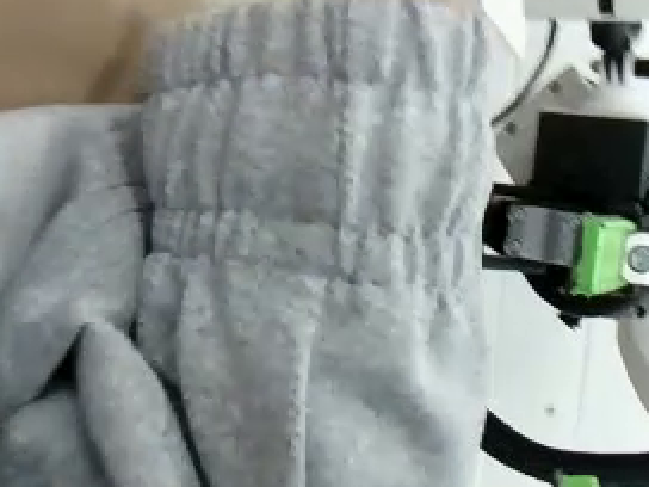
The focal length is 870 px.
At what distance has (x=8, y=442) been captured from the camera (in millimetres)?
109

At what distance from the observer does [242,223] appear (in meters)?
0.114

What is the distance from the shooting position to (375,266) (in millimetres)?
112

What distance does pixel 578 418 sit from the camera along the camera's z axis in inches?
69.38

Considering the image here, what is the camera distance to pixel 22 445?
0.108 m

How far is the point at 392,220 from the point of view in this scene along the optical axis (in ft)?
0.368

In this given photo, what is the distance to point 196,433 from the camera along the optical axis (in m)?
0.107

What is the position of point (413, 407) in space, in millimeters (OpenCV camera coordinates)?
(12, 21, 109)

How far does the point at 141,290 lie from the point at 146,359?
0.011 meters

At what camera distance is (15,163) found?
0.115 metres

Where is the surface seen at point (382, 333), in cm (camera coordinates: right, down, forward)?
(0.8, 1.1, 11.0)

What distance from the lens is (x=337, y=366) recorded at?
4.31 inches

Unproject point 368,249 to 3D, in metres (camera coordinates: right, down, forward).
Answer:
(0.006, 0.001, 0.112)
